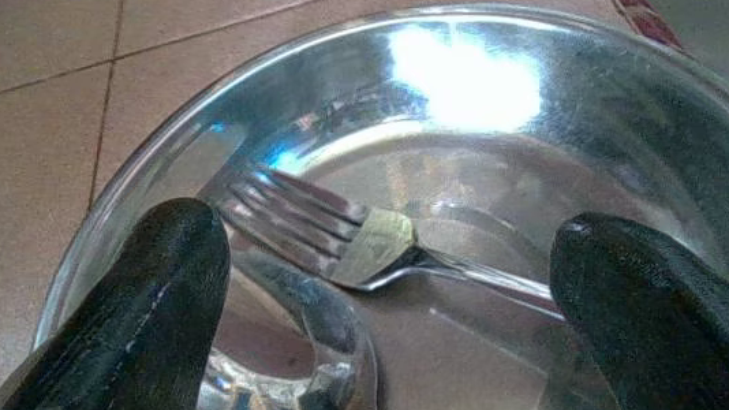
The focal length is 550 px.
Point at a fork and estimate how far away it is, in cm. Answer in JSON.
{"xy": [359, 246], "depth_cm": 15.2}
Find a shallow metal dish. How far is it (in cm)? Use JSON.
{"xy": [493, 123], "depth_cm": 16.4}
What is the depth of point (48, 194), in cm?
20.4
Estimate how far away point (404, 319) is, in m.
0.143
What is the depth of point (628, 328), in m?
0.081
